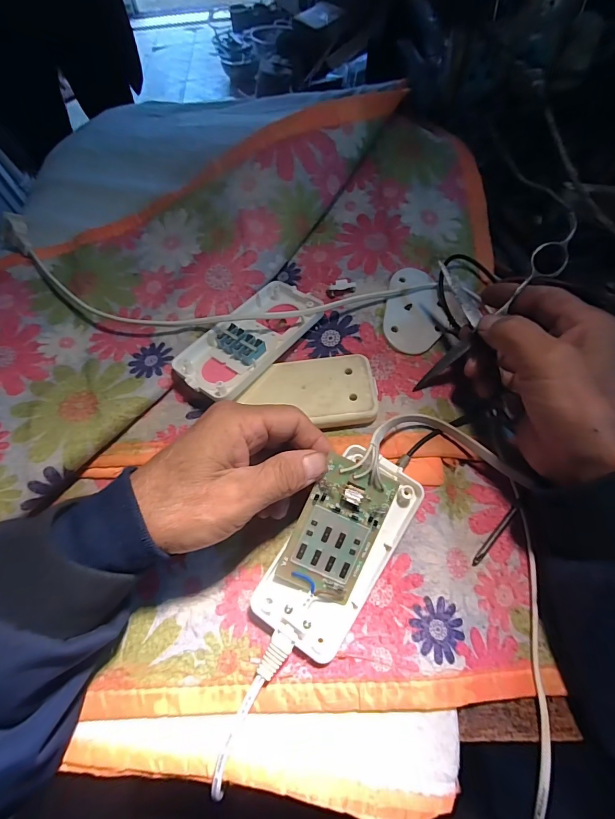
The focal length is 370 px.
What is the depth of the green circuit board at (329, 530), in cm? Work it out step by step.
Opposite edges: (354, 462), (295, 589)
Physical size ≈ 8.9 cm
Size in pixels = sqrt((354 - 295)^2 + (589 - 462)^2) = 140 px
Depth = focal length * physical size / size in pixels = 370 * 8.9 / 140 = 23.5 cm
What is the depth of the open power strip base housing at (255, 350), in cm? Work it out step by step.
Opposite edges: (193, 391), (307, 293)
Physical size ≈ 12.1 cm
Size in pixels = sqrt((307 - 193)^2 + (391 - 293)^2) = 150 px
Depth = focal length * physical size / size in pixels = 370 * 12.1 / 150 = 29.8 cm
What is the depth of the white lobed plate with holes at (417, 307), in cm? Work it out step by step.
Opposite edges: (414, 268), (414, 355)
Physical size ≈ 7.4 cm
Size in pixels = 355 - 268 = 87 px
Depth = focal length * physical size / size in pixels = 370 * 7.4 / 87 = 31.5 cm
